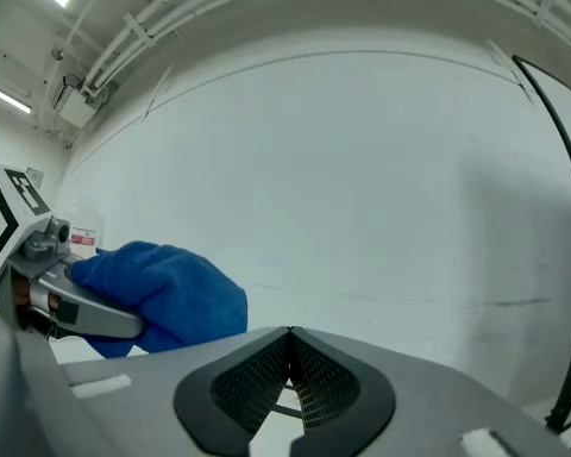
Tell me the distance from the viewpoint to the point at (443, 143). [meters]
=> 0.450 m
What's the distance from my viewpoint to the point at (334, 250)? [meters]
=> 0.482 m
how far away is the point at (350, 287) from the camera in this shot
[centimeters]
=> 44.5 cm
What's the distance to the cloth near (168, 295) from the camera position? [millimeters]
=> 122 mm
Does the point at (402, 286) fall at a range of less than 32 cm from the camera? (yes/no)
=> No
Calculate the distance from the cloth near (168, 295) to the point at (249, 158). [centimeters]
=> 62.2 cm
